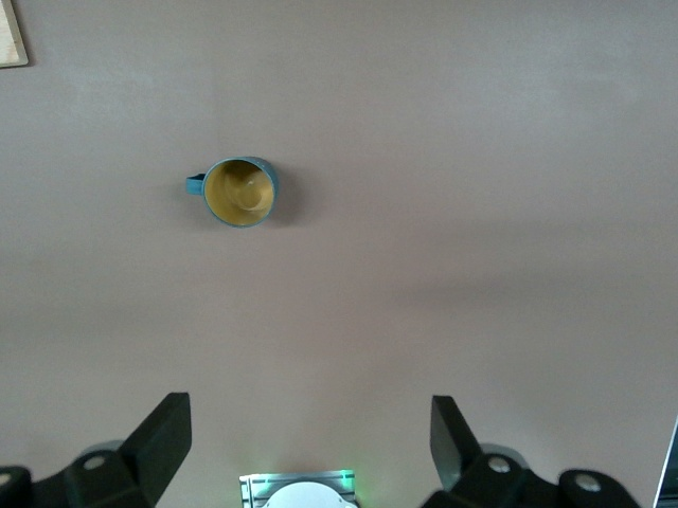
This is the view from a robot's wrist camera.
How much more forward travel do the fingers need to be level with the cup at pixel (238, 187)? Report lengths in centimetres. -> 41.5
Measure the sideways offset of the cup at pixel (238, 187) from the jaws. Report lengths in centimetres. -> left 12.6
